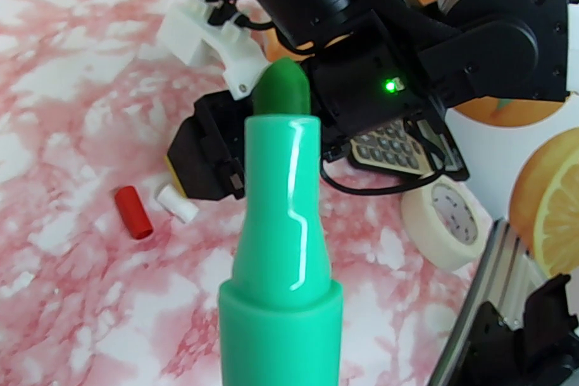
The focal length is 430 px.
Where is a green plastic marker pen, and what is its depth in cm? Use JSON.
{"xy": [280, 297], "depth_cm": 4.4}
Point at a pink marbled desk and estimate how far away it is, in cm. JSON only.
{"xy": [12, 75], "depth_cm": 30.1}
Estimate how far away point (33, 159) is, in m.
0.280
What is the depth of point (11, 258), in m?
0.241
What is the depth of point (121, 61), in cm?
37.2
